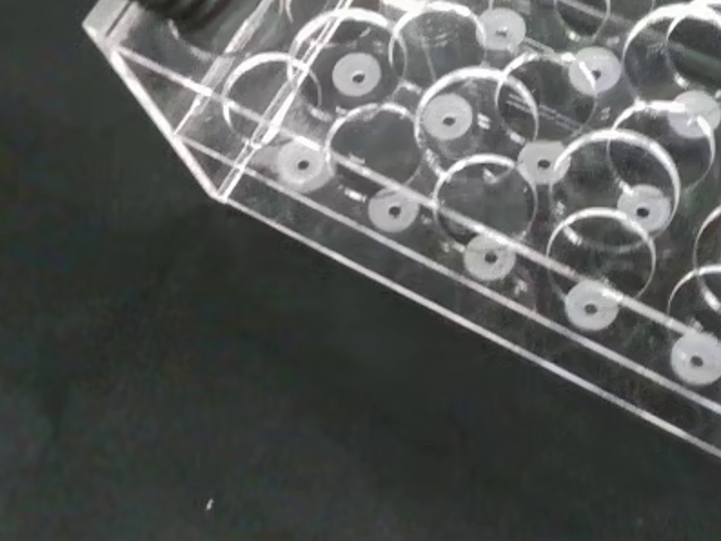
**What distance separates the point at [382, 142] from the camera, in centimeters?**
approximately 24.8cm

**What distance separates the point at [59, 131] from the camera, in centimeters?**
approximately 26.4cm

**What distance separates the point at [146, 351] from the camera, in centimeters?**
approximately 24.5cm

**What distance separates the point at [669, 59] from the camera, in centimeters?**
approximately 24.3cm

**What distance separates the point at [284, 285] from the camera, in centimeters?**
approximately 24.4cm

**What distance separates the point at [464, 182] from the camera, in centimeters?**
approximately 24.3cm

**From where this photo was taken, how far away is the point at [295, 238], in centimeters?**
approximately 24.7cm

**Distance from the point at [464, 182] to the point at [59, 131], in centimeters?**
approximately 9.6cm

